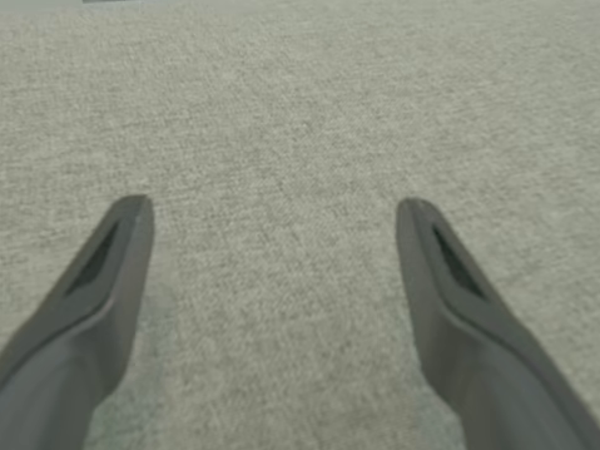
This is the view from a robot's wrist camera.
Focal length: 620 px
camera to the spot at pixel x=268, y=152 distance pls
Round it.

Approx. 0.15 m.

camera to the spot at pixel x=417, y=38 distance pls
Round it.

Approx. 0.21 m.

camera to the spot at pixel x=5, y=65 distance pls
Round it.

Approx. 0.17 m.

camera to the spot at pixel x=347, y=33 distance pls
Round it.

Approx. 0.20 m.

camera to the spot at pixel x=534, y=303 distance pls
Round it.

Approx. 0.12 m.

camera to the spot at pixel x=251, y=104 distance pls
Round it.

Approx. 0.16 m.

